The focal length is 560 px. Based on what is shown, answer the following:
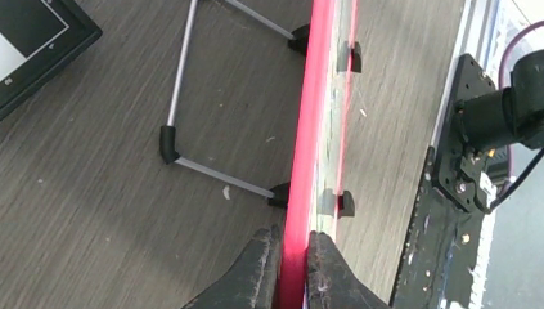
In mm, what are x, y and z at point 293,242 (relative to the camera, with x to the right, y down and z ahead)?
(5, 21, 130)

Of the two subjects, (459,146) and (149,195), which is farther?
(459,146)

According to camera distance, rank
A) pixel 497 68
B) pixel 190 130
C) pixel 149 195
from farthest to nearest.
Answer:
pixel 497 68
pixel 190 130
pixel 149 195

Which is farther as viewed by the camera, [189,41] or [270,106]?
[270,106]

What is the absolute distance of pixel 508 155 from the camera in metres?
0.691

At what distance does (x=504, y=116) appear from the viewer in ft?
1.911

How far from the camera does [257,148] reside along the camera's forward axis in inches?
17.34

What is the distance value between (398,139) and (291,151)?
5.86 inches

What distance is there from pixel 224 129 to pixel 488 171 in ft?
1.216

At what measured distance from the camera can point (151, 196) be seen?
1.223 ft

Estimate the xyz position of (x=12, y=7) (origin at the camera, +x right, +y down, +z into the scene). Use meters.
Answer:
(-0.150, -0.085, 0.330)

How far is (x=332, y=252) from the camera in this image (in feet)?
0.397

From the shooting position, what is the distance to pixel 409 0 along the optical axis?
0.642 m

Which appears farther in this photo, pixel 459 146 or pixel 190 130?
pixel 459 146

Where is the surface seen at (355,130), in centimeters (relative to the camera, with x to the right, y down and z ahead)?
(7.9, -2.2, 52.3)

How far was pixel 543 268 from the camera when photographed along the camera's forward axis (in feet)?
2.261

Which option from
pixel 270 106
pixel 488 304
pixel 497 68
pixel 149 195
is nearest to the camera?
pixel 149 195

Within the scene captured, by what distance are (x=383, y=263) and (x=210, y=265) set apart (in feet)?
0.613

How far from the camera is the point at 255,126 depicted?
445 mm

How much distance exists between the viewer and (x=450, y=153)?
1.962 ft

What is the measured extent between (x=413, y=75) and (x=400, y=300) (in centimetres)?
24.7

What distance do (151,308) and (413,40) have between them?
425 millimetres

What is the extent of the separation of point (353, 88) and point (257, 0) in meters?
0.126
